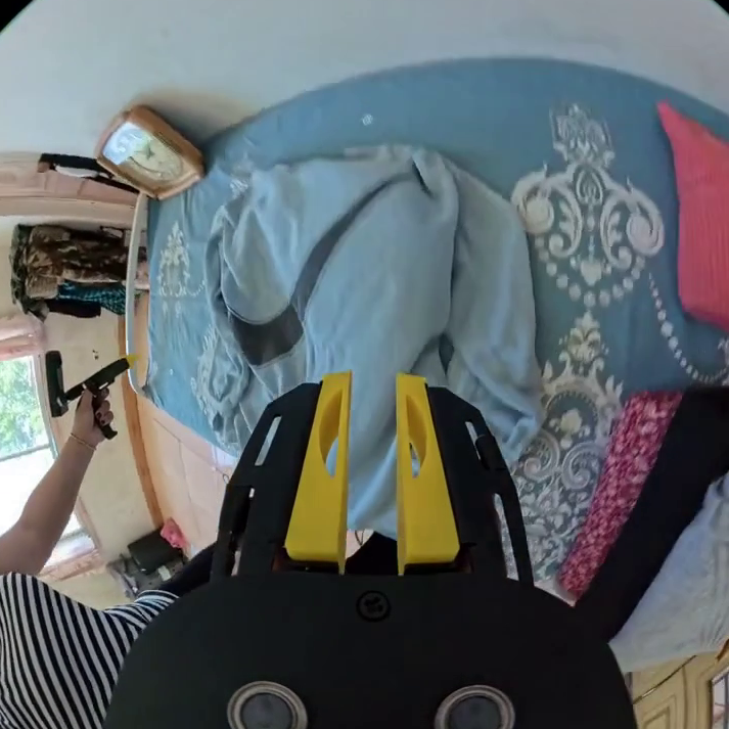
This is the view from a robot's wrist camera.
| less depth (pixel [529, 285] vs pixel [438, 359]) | pixel [529, 285] |
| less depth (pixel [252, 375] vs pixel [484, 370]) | pixel [484, 370] |
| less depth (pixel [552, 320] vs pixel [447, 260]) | pixel [552, 320] |
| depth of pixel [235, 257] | 74.3 cm |
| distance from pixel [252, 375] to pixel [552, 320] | 71.0 cm |
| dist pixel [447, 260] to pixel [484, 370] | 20.3 cm |
